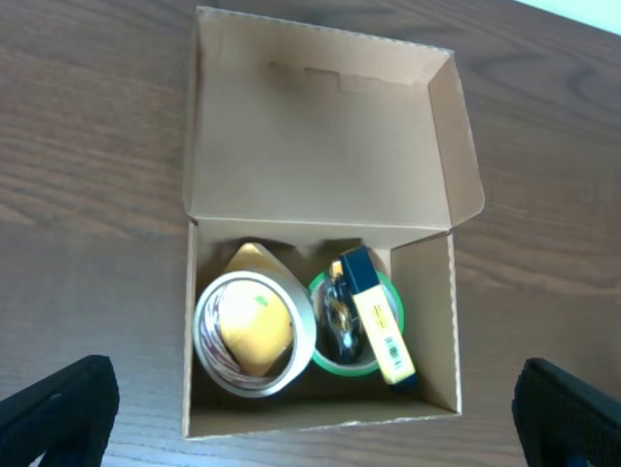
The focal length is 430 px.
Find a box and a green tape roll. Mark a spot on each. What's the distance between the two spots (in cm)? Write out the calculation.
Box: at (331, 166), depth ≈ 31.4 cm
Green tape roll: at (345, 371), depth ≈ 33.8 cm
Difference in the image plane ≈ 15.7 cm
Depth difference = 33.8 − 31.4 = 2.4 cm
Distance = √(difference in the image plane² + depth difference²) = √(15.7² + 2.4²) = 15.9 cm
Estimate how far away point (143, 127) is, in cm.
37.7
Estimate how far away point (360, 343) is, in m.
0.348
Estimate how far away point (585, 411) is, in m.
0.071
